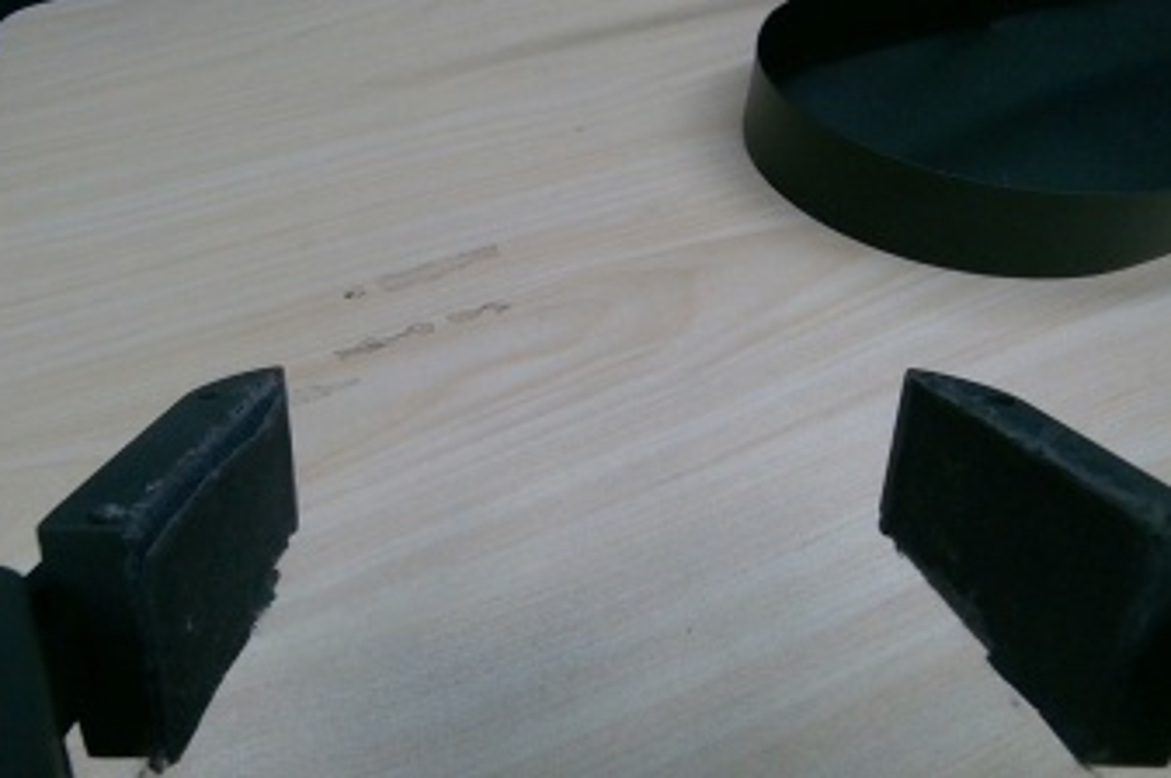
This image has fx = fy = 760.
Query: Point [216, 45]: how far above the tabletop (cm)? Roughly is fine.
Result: Its height is 0 centimeters.
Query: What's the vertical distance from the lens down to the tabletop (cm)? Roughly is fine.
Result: The camera is at 16 centimeters.
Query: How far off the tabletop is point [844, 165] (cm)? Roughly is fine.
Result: It's 2 centimeters up.
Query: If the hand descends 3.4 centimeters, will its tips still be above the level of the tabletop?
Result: Yes.
